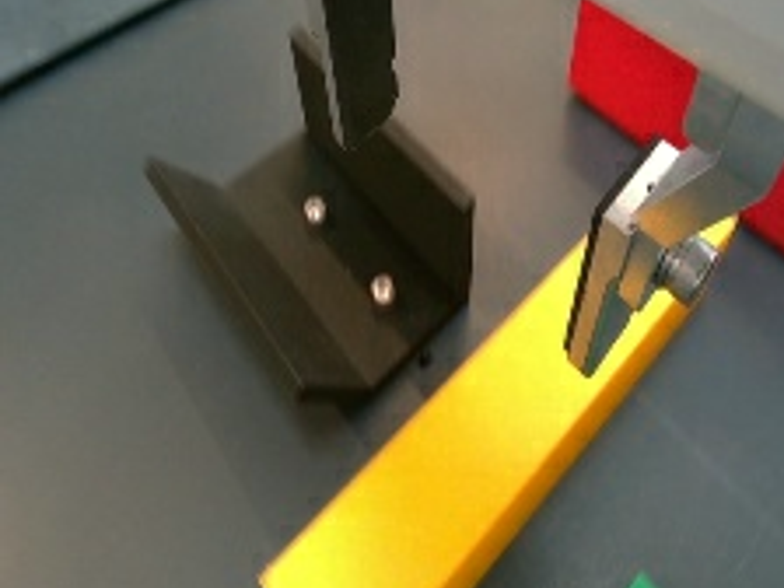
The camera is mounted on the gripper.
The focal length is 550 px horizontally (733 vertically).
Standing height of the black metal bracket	1.9 inches
